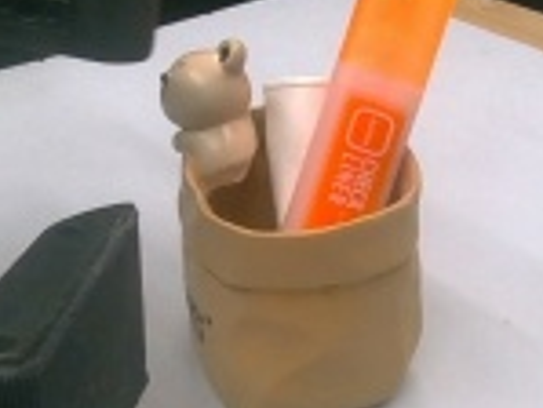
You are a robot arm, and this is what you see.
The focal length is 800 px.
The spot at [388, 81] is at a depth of 8.7 in.
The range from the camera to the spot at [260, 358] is 8.8 in.
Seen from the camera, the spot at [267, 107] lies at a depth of 9.5 in.
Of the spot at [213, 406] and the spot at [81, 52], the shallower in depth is the spot at [81, 52].
